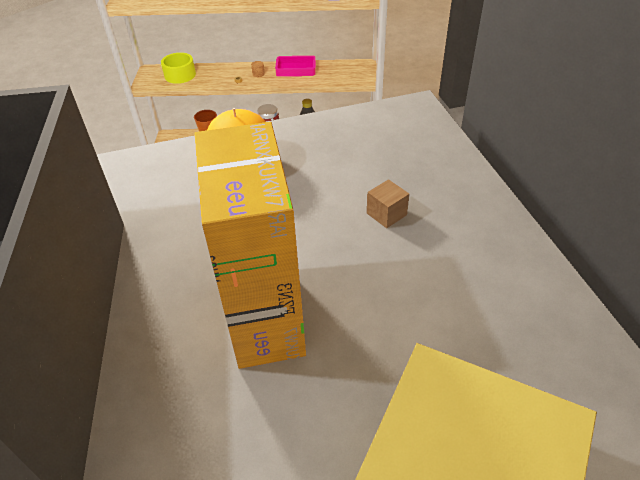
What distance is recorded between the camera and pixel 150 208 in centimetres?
62.9

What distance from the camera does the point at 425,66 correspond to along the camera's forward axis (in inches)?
102.37

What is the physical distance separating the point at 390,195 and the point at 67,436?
0.362 m

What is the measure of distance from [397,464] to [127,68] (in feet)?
8.813

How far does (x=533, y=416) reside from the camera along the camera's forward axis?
1.167 ft

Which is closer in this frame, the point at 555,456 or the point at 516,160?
the point at 555,456

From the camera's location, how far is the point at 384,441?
0.347 metres

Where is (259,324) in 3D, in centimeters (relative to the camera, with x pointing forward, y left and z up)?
(44.5, 4.7, -6.6)

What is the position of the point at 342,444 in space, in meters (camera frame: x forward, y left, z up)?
(0.437, -0.017, -0.157)

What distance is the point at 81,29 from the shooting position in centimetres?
296.0

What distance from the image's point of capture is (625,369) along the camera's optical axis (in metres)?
0.474

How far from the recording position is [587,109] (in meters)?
0.580

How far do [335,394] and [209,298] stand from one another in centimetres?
15.6

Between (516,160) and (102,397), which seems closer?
(102,397)

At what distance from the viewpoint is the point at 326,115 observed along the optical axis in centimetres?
74.3

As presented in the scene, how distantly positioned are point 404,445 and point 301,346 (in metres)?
0.154

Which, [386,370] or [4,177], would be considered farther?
[4,177]
